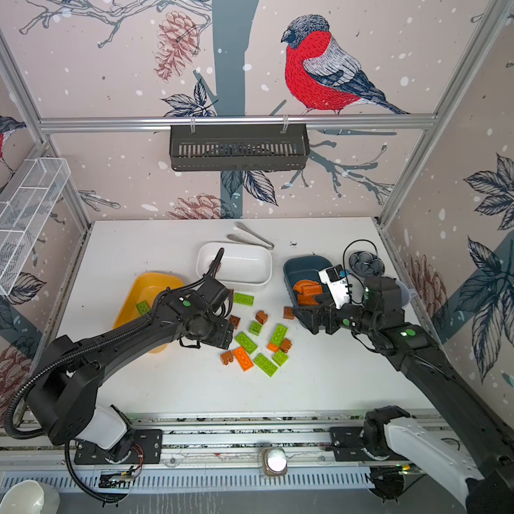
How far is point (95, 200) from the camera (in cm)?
121.4
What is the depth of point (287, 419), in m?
0.809
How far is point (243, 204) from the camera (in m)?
1.242
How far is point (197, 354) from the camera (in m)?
0.901
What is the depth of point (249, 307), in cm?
100.1
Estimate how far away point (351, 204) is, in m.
1.242
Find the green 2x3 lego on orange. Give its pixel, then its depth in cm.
(278, 336), 91.7 cm
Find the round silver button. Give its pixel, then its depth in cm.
(275, 459), 63.8 cm
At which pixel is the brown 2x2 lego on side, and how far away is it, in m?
(260, 316), 0.949 m
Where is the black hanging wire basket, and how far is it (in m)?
(238, 149), 1.087 m
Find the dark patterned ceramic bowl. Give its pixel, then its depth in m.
(363, 261), 1.072 m
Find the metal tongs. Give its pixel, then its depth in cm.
(247, 235), 121.2 cm
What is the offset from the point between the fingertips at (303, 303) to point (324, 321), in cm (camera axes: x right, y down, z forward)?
2.1, 2.2, -9.3
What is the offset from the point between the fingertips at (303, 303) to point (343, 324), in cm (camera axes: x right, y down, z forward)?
6.0, 2.7, -10.3
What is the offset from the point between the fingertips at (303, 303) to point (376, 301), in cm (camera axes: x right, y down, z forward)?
9.8, -3.4, -16.9
